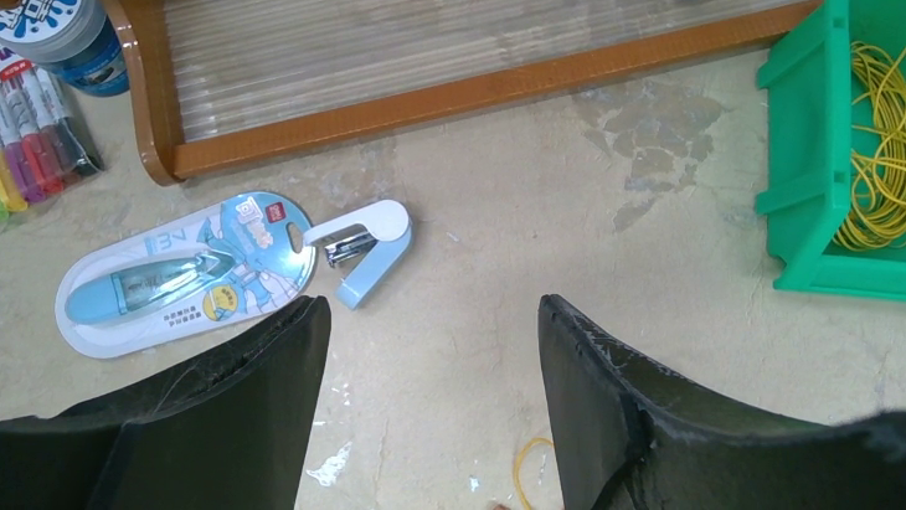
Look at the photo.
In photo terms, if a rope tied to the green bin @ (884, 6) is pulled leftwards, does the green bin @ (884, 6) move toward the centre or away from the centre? Toward the centre
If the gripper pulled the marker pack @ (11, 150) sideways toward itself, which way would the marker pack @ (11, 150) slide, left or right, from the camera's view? Right
